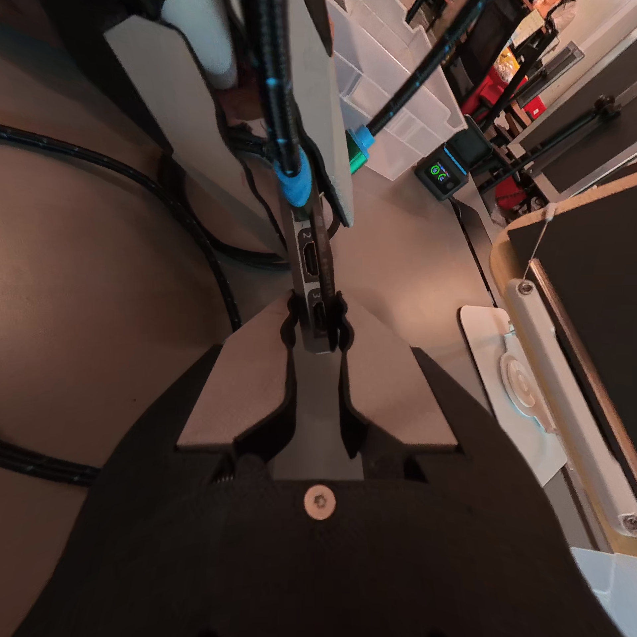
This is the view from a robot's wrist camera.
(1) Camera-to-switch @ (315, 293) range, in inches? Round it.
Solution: 5 inches
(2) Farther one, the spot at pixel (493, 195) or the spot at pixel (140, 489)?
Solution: the spot at pixel (493, 195)
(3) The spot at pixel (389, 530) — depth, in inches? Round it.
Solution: 2 inches
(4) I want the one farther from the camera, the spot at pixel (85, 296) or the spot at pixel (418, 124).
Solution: the spot at pixel (418, 124)
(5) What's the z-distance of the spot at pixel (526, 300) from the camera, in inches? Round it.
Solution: 10 inches
